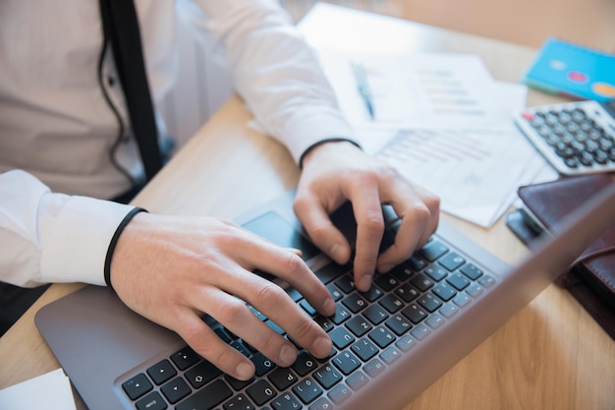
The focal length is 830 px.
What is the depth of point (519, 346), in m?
0.64
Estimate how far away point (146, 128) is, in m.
0.88
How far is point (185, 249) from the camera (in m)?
0.62
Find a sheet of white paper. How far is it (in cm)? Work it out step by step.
Pixel: (466, 161)
Edges: (365, 149), (556, 175)
Span in the image = √((556 - 365)² + (175 - 149)²) = 193 px
Actual span ≈ 19.0 cm
Distance = focal length × actual span / span in the image = 830 × 19.0 / 193 = 81.7 cm
